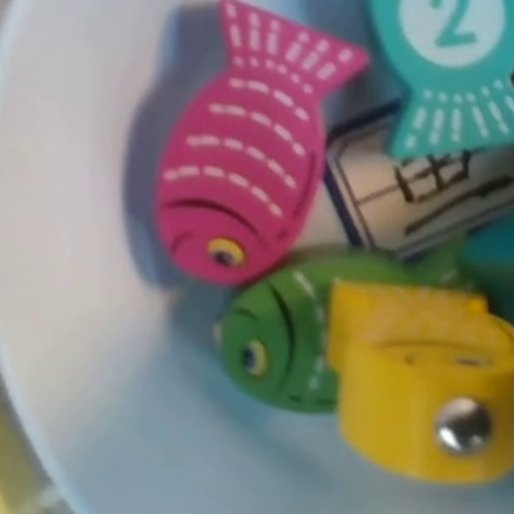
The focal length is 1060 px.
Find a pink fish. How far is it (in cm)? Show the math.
Location: (246, 145)
Endpoints: (198, 276), (296, 25)
Size in pixels = sqrt((296 - 198)^2 + (276 - 25)^2) = 269 px
Actual size: about 3.9 cm
Depth = focal length * actual size / size in pixels = 1060 * 3.9 / 269 = 15.4 cm
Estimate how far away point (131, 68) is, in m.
0.152
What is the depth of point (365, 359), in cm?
12.6
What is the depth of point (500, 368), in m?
0.120
